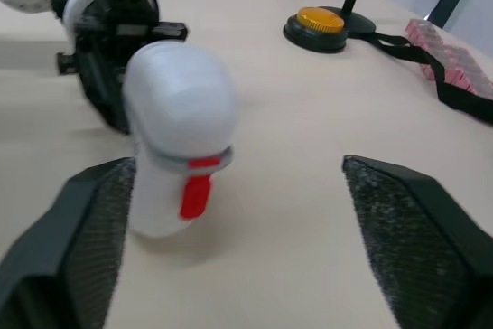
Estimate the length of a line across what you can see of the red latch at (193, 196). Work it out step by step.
Actual size ~ 1.3 cm
Endpoints: (182, 195), (208, 199)
Size in pixels = sqrt((208 - 182)**2 + (199 - 195)**2) = 26 px
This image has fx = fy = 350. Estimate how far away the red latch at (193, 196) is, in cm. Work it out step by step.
Depth = focal length * actual size / size in pixels = 350 * 1.3 / 26 = 17.5 cm
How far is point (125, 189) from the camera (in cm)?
9.4
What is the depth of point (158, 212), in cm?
16.8
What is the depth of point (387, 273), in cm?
7.8
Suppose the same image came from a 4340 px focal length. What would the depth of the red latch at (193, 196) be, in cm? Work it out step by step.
Depth = focal length * actual size / size in pixels = 4340 * 1.3 / 26 = 217.0 cm
